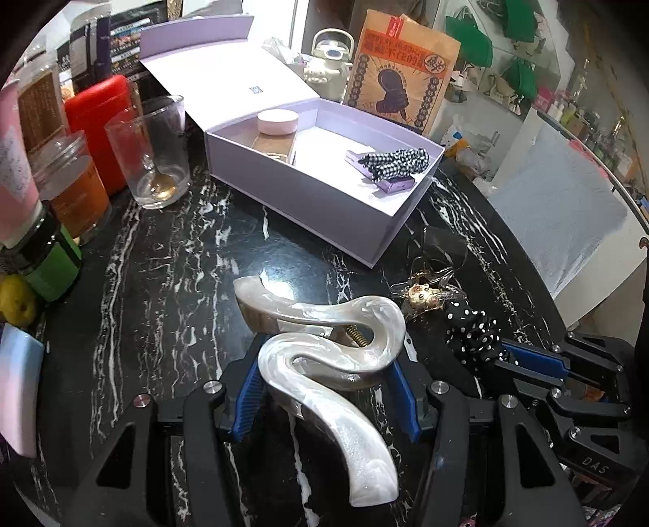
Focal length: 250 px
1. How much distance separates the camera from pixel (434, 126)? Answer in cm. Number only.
180.1
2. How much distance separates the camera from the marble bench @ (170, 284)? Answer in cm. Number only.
17.6
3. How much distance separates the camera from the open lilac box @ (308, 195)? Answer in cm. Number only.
20.2
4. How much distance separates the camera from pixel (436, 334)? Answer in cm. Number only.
18.6
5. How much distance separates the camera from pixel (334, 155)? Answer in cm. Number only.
32.0
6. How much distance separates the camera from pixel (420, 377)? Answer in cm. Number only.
8.3
